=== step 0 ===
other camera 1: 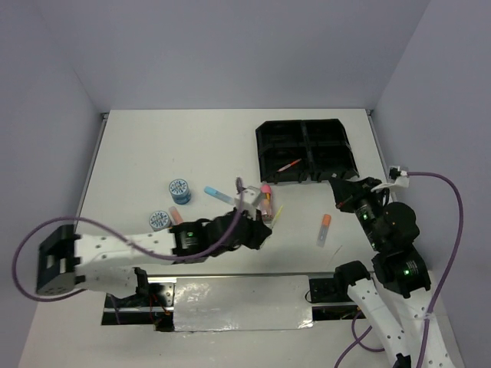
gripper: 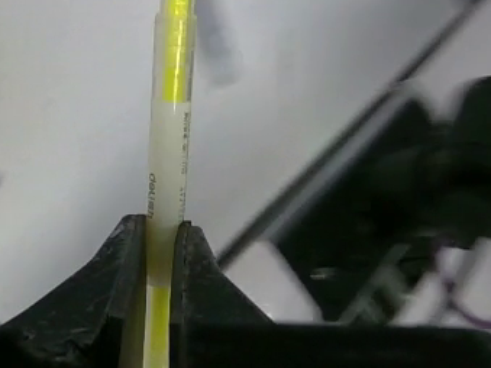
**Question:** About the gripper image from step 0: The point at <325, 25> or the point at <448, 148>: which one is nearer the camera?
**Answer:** point at <448, 148>

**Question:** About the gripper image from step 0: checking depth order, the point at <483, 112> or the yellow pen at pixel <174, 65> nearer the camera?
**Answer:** yellow pen at pixel <174, 65>

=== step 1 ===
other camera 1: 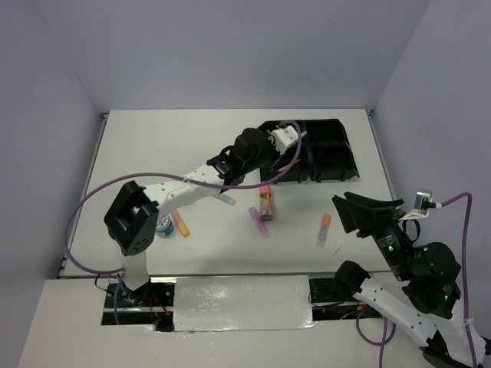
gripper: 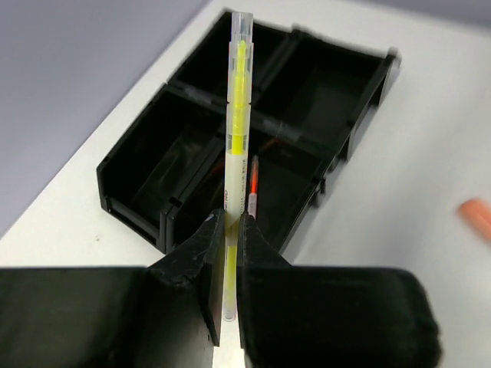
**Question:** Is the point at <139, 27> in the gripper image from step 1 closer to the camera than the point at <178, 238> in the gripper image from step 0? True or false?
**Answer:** False

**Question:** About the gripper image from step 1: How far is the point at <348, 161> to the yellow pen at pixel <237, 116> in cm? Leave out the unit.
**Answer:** 27.3

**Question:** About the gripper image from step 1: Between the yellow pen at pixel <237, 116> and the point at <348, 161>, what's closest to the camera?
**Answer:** yellow pen at pixel <237, 116>

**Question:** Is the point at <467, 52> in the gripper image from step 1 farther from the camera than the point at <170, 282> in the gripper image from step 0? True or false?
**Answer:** True

